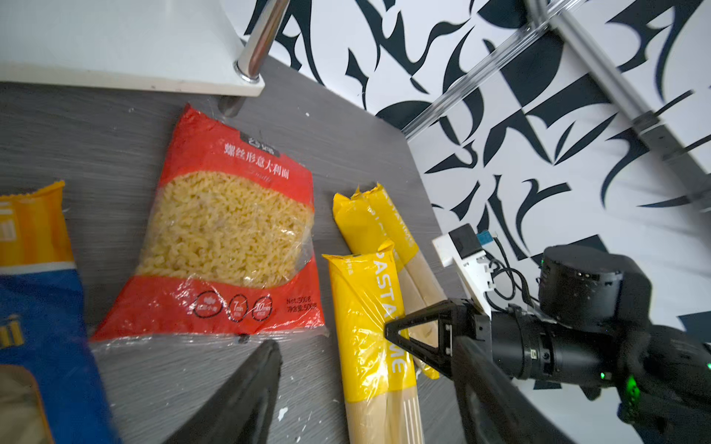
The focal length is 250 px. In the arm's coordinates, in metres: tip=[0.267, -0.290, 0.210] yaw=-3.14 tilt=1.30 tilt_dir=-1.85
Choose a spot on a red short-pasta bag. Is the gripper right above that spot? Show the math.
Red short-pasta bag: at (226, 276)
Going straight down, the gripper lands at: (193, 400)
Gap right in the image ≈ -0.018 m (measured in the arm's xy plane; from this camera angle, the point appears right of the landing spot)
Gap up in the image ≈ 0.081 m
Image right, in the arm's axes = (cos(yaw), sin(yaw)) = (cos(-3.14), sin(-3.14)) = (-1.000, -0.002)
Image up, in the arm's axes = (-sin(yaw), cos(yaw)) = (0.002, -1.000)
Move = gap right * image right + gap up * image up = -0.018 * (-1.000, -0.002) + 0.081 * (0.002, -1.000) = (0.018, -0.081) m
New position = tip + move = (0.267, -0.290) + (0.018, -0.081) = (0.285, -0.371) m
Length of the move = sqrt(0.018^2 + (-0.081)^2) = 0.083 m
Lined up (within 0.02 m)? 0.083 >= 0.02, so no
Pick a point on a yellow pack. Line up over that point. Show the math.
Yellow pack: at (376, 364)
Going straight down, the gripper lands at: (193, 400)
Gap right in the image ≈ 0.153 m
Gap up in the image ≈ 0.037 m
Image right, in the arm's axes = (cos(yaw), sin(yaw)) = (cos(-3.14), sin(-3.14)) = (-1.000, -0.002)
Image up, in the arm's axes = (-sin(yaw), cos(yaw)) = (0.002, -1.000)
Move = gap right * image right + gap up * image up = 0.153 * (-1.000, -0.002) + 0.037 * (0.002, -1.000) = (-0.153, -0.037) m
New position = tip + move = (0.267, -0.290) + (-0.153, -0.037) = (0.114, -0.327) m
Length of the move = sqrt((-0.153)^2 + (-0.037)^2) = 0.157 m
Lined up before moving (within 0.02 m)? 0.157 >= 0.02, so no
